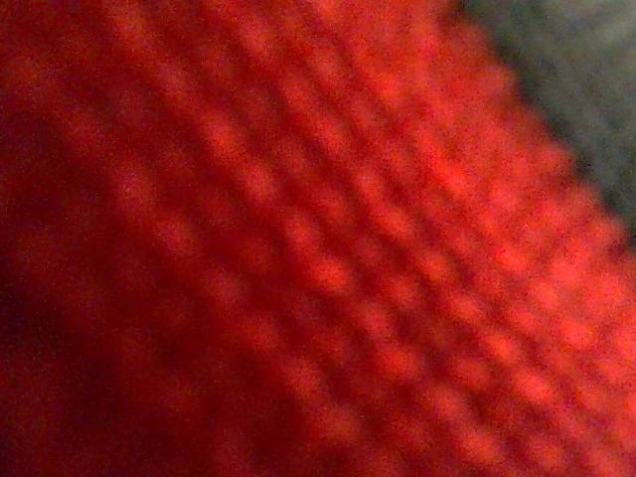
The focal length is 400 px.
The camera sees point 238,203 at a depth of 3.0 cm.
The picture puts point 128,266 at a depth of 2.8 cm.
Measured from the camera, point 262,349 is 3.3 cm away.
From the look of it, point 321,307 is 3.3 cm from the camera.
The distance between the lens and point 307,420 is 3.3 cm.
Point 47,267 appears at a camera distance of 2.7 cm.
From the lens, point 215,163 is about 2.6 cm away.
